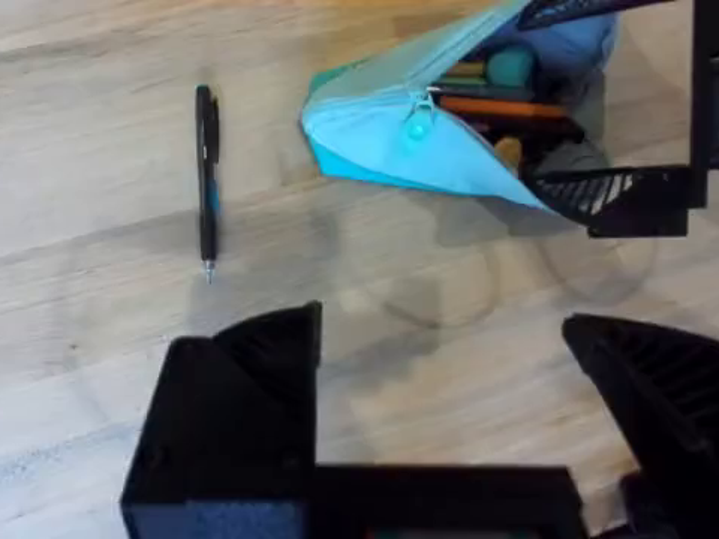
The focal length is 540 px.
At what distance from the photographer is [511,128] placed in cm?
42.4

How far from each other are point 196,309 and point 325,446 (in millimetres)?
147

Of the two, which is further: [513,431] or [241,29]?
[513,431]

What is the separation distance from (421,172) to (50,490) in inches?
13.87

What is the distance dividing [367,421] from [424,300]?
0.107 m

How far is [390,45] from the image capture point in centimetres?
43.7

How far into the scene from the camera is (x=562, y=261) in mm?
477

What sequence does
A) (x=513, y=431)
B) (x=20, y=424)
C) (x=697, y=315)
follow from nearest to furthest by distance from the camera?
(x=20, y=424) < (x=513, y=431) < (x=697, y=315)

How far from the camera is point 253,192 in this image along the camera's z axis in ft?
1.348

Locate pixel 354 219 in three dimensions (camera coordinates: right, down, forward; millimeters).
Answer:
(-4, -39, 431)

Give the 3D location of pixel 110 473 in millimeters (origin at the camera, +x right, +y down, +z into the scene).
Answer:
(-182, 149, 386)

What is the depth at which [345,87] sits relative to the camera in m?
0.365

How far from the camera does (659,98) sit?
499 millimetres

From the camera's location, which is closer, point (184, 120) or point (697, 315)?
point (184, 120)

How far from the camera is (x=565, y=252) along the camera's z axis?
18.82 inches

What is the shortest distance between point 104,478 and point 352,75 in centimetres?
33.7

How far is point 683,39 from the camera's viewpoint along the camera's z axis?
50.5 cm

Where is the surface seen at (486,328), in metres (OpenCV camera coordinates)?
(0.104, 0.049, 0.460)

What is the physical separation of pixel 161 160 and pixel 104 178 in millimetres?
42

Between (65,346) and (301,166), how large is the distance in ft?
0.715

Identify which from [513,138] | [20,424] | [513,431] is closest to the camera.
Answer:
[20,424]

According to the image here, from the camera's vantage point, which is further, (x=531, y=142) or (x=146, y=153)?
(x=531, y=142)

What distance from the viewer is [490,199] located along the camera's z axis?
46.0 centimetres
